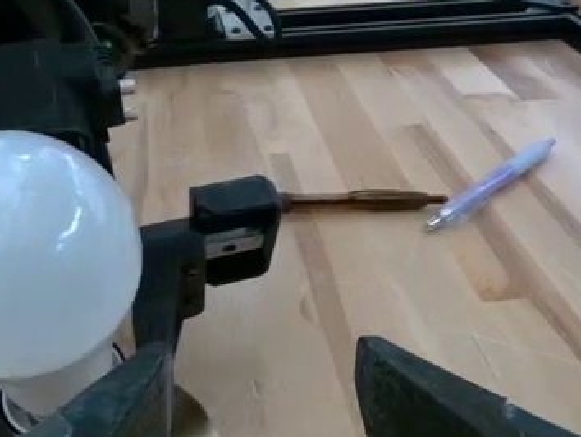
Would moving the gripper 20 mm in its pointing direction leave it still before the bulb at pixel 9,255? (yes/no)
no
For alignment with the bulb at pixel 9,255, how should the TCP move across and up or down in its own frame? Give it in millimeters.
54 to the left, 22 up
